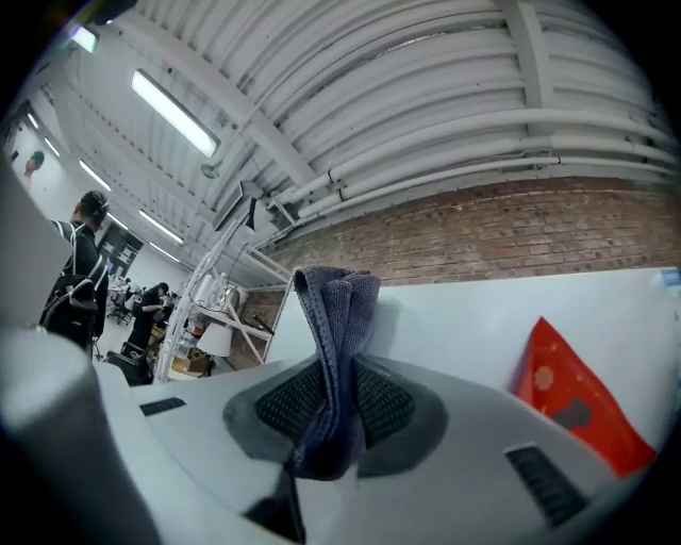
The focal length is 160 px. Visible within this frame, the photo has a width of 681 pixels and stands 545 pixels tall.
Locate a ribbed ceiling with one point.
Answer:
(426, 76)

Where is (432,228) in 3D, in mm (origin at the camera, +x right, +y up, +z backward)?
(546, 278, -857)

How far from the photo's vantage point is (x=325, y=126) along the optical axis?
1.002 metres

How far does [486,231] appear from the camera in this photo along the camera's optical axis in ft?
2.134

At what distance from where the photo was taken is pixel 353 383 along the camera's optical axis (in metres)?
0.097

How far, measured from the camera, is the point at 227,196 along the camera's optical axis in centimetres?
185.0

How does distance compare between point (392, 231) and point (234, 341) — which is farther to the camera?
point (234, 341)

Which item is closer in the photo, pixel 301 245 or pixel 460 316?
pixel 460 316

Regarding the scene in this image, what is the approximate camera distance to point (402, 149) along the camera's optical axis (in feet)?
2.470

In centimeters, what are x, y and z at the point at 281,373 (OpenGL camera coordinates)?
(-3.2, -5.3, -7.7)

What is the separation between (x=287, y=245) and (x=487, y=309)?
1.918 metres

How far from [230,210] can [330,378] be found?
2.178m

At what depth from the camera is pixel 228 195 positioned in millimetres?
1828

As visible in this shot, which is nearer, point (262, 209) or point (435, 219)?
point (435, 219)

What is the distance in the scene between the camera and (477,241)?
66.4 cm

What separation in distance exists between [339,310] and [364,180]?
1.146 m

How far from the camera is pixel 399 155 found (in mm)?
954
